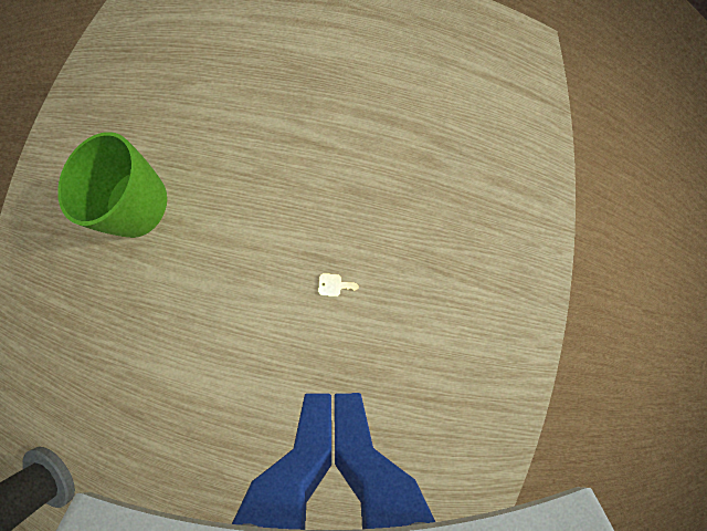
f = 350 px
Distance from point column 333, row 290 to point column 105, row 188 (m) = 0.289 meters
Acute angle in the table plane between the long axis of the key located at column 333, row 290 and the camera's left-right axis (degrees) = 4 deg
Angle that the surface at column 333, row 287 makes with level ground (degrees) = 0 deg
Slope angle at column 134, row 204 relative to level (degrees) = 88 deg
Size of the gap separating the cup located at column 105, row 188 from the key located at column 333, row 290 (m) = 0.189 meters
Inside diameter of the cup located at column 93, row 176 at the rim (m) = 0.087 meters
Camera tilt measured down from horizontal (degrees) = 80 deg
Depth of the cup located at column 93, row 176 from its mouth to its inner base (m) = 0.087 meters
